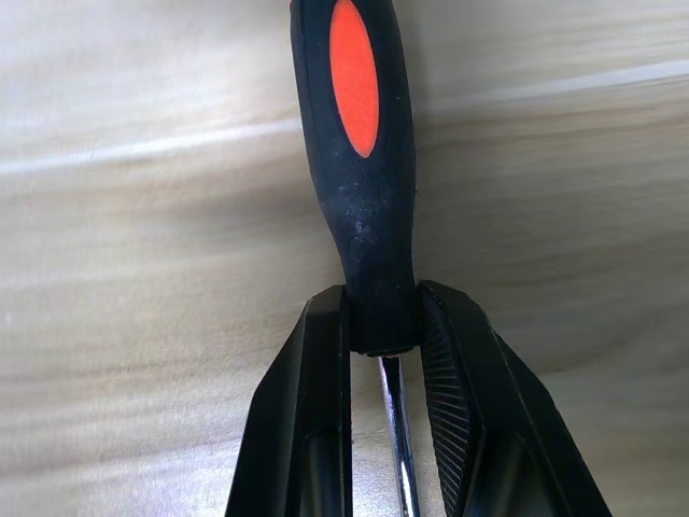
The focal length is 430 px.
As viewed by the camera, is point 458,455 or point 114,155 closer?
point 458,455

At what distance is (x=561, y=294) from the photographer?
4.49 inches

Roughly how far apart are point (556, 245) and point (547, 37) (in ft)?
0.20

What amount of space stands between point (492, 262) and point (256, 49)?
89 mm

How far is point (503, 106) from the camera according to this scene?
0.387ft

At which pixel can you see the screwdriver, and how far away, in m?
[361, 173], 0.086 m

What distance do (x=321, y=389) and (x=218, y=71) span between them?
0.10 meters

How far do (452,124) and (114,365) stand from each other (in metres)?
0.11

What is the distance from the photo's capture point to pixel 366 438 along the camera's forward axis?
106 mm

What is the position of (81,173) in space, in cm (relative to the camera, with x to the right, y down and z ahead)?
(-7.4, -2.5, 11.8)

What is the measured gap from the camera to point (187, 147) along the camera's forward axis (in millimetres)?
119

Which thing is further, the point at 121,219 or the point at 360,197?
the point at 121,219

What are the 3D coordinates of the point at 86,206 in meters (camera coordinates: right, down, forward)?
(-0.072, -0.015, 0.118)

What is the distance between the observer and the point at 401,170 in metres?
0.09

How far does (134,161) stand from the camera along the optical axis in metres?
0.12

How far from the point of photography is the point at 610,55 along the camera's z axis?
0.12m

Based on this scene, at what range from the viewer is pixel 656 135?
4.67 inches

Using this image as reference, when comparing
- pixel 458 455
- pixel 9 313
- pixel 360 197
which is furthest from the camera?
pixel 9 313
